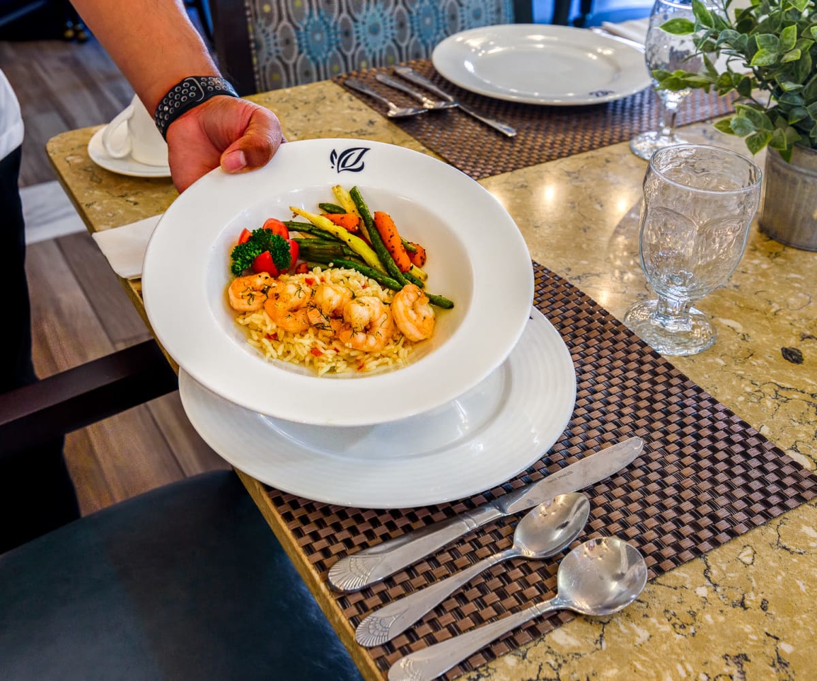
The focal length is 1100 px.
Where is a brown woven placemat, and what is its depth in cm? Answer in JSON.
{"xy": [527, 122], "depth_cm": 115.7}
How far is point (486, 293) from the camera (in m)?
0.771
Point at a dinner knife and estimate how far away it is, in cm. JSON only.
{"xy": [475, 518], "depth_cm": 68.6}
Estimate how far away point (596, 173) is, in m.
1.064
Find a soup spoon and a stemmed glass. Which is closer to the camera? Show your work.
Soup spoon: pixel (526, 545), depth ≈ 67.8 cm
Stemmed glass: pixel (691, 239), depth ≈ 81.0 cm
Compare the depths: 67.8 < 81.0
Answer: soup spoon
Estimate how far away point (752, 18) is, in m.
0.880
